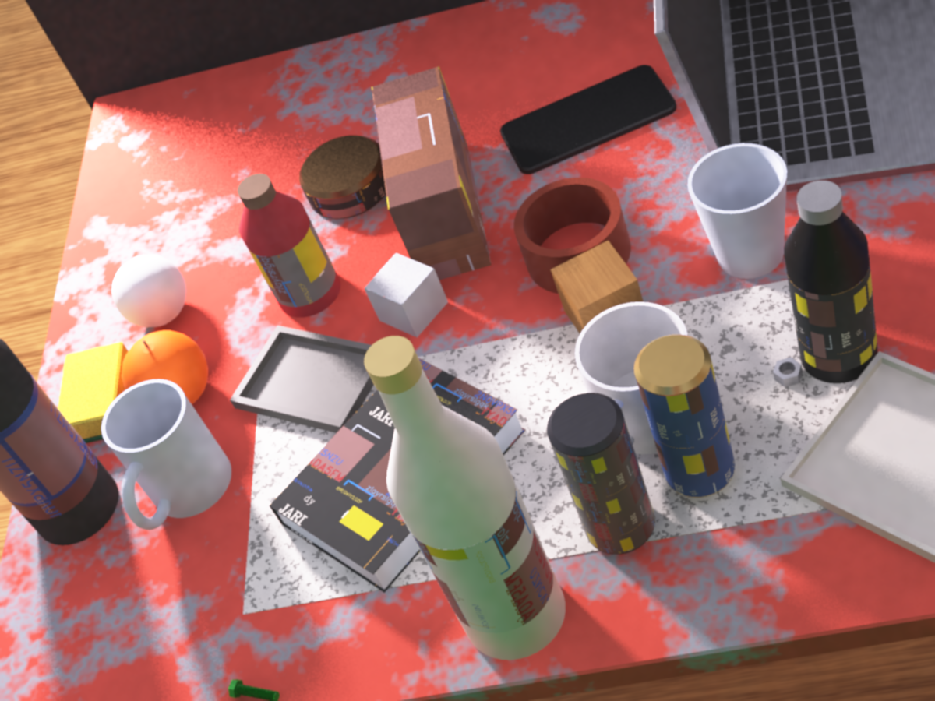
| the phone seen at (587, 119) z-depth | 1.37 metres |
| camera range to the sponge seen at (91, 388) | 1.29 metres |
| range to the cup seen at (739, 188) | 1.21 metres |
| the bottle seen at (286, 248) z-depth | 1.25 metres |
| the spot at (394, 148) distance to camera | 1.28 metres |
